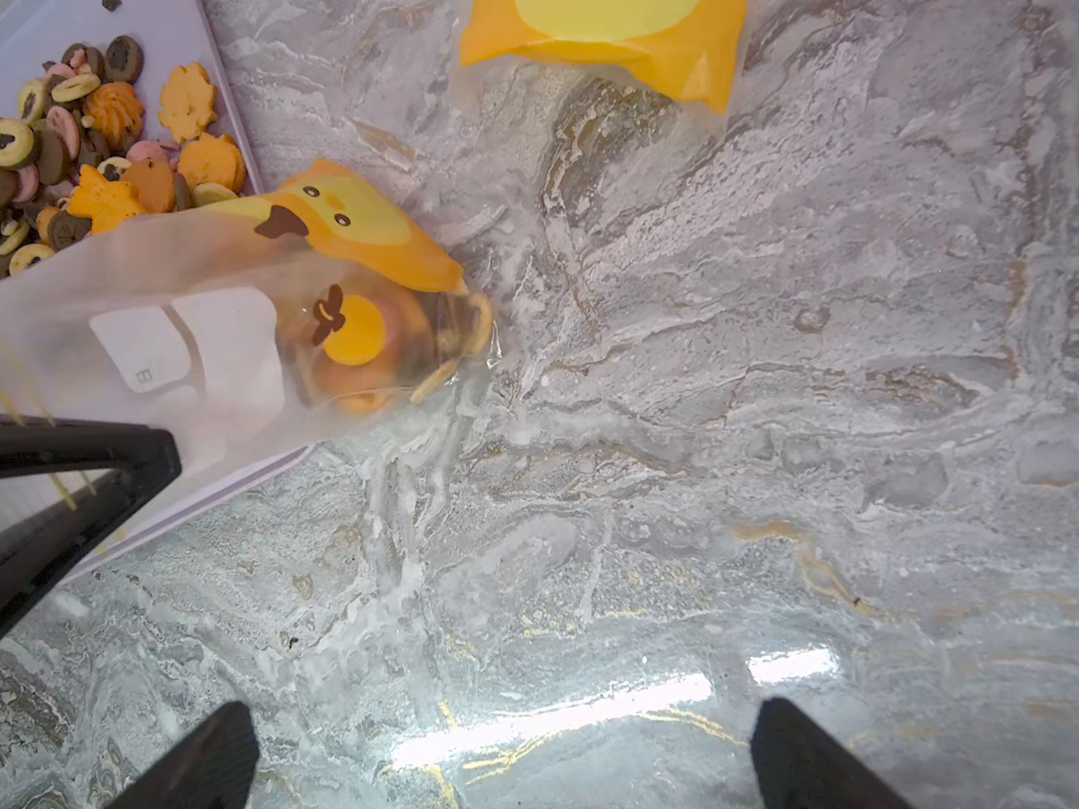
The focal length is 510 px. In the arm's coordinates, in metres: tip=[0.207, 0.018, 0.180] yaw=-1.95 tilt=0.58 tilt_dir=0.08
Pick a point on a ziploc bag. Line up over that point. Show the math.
Ziploc bag: pixel (208, 339)
Going straight down, the gripper lands at: (595, 565)
Gap right in the image ≈ -0.110 m
Gap up in the image ≈ 0.083 m
Image right, in the arm's axes = (cos(yaw), sin(yaw)) = (cos(-1.95), sin(-1.95)) = (-0.370, -0.929)
Image up, in the arm's axes = (-sin(yaw), cos(yaw)) = (0.929, -0.370)
Move = gap right × image right + gap up × image up = -0.110 × (-0.370, -0.929) + 0.083 × (0.929, -0.370) = (0.118, 0.071) m
Target = tip + move = (0.207, 0.018) + (0.118, 0.071) = (0.325, 0.089) m
Length of the move = √(0.118² + 0.071²) = 0.138 m
Lined up before the move (within 0.02 m)? 0.138 ≥ 0.02, so no
